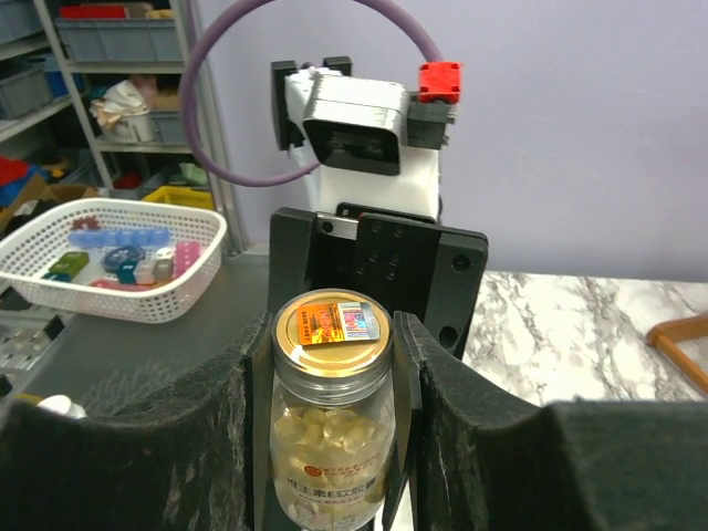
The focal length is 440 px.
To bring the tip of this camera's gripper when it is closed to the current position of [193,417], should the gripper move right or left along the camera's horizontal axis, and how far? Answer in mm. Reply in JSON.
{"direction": "left", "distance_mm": 17}

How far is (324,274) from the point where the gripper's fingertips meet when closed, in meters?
0.08

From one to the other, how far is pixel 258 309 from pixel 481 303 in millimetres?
366

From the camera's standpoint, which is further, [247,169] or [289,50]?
[247,169]

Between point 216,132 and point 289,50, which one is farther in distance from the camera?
point 216,132

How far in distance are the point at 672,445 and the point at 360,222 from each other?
0.580 feet

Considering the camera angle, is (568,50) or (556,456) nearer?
(556,456)

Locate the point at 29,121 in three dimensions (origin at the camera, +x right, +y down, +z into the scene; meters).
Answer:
(-1.481, -0.664, 1.949)

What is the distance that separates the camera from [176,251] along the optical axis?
0.78m

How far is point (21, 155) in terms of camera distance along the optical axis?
2313mm

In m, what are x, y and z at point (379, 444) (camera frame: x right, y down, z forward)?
(0.008, 0.058, 0.143)

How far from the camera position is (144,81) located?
6.582ft

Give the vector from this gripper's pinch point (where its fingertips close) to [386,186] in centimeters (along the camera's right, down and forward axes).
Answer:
(2.1, -5.7, 6.1)

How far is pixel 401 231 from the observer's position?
20.1 cm

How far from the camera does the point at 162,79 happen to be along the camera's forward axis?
2068 mm

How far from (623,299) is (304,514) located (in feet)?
2.40

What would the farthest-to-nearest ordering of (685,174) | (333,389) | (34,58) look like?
(34,58) > (685,174) > (333,389)

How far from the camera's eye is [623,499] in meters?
0.03

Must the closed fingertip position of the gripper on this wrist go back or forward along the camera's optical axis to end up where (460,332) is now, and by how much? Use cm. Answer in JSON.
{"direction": "forward", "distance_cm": 3.9}

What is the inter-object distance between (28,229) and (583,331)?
93.0 cm

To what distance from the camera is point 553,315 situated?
69.2cm

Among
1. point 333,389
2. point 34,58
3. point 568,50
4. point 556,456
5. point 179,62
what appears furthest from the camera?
point 34,58

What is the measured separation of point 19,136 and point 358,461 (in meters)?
2.90

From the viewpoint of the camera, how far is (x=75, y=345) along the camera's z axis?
650 mm

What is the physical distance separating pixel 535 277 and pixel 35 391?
2.592 feet

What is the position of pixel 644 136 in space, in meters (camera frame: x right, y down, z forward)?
(0.438, -0.199, 0.655)

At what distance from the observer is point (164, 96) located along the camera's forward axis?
6.651 feet
